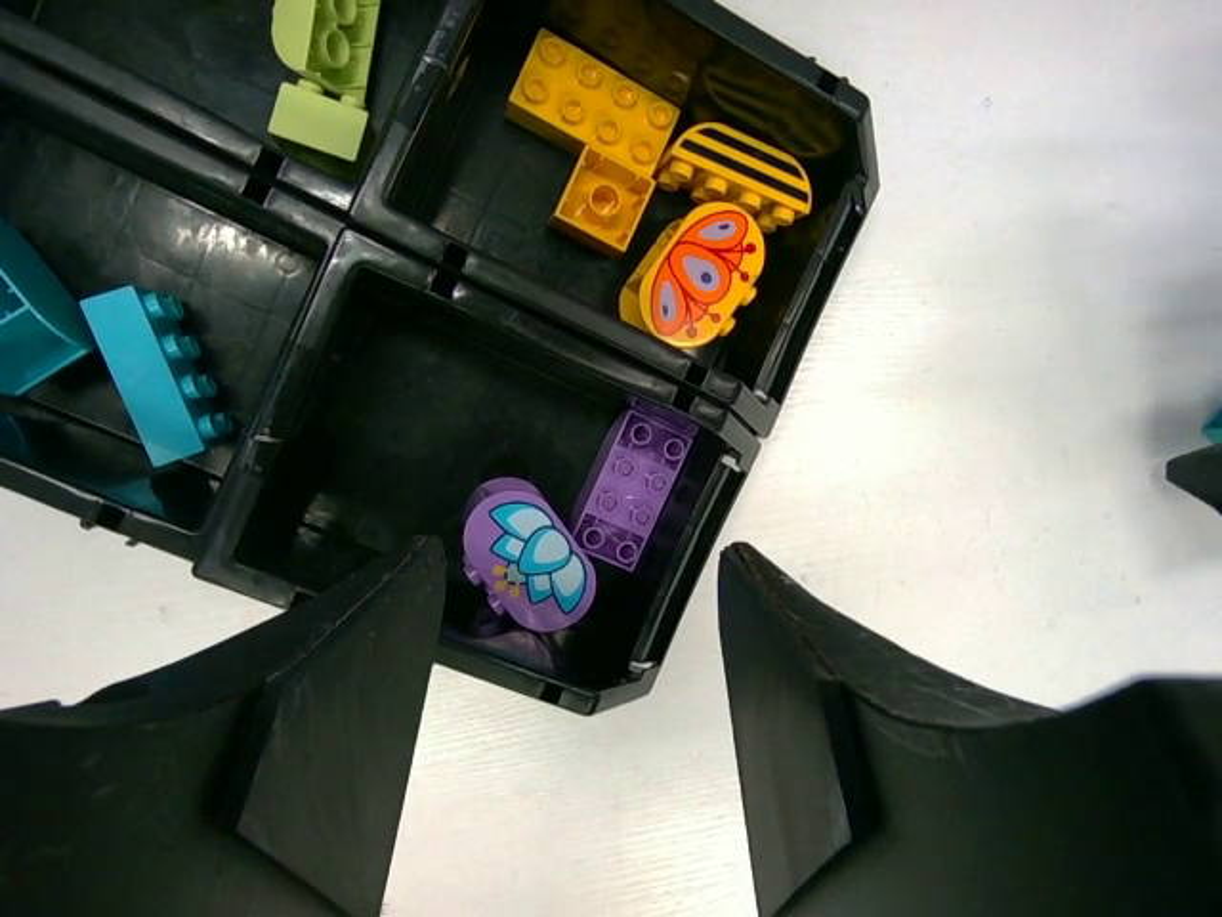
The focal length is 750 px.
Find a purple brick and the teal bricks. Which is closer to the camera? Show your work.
Purple brick: at (642, 488), depth ≈ 31.7 cm
Teal bricks: at (159, 363), depth ≈ 26.6 cm
Compare the depths: 26.6 < 31.7
Closer to the camera: teal bricks
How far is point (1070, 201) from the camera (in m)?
0.365
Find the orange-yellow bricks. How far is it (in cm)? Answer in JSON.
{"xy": [583, 136], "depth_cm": 29.3}
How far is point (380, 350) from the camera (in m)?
0.308
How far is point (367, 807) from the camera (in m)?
0.105
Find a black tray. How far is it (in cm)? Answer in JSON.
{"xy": [854, 144], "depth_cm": 27.7}
